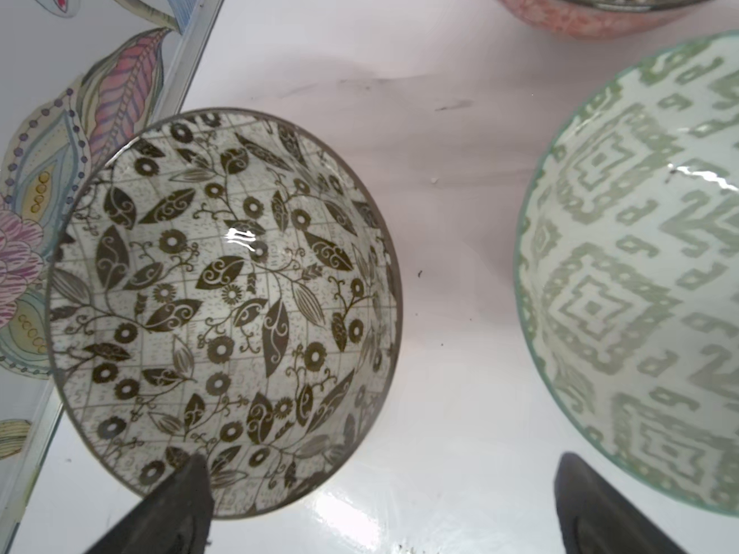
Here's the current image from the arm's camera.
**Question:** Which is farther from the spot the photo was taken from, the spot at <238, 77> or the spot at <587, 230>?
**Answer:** The spot at <238, 77>.

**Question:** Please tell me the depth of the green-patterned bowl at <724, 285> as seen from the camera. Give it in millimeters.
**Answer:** 132 millimetres.

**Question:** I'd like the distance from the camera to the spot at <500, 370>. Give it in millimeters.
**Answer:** 158 millimetres.

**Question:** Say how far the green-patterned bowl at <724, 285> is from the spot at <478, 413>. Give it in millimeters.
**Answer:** 102 millimetres.

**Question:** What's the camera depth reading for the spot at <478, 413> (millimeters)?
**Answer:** 160 millimetres.

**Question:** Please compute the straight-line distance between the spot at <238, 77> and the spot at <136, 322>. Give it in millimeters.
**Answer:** 113 millimetres.

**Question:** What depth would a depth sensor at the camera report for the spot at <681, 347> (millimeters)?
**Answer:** 134 millimetres.

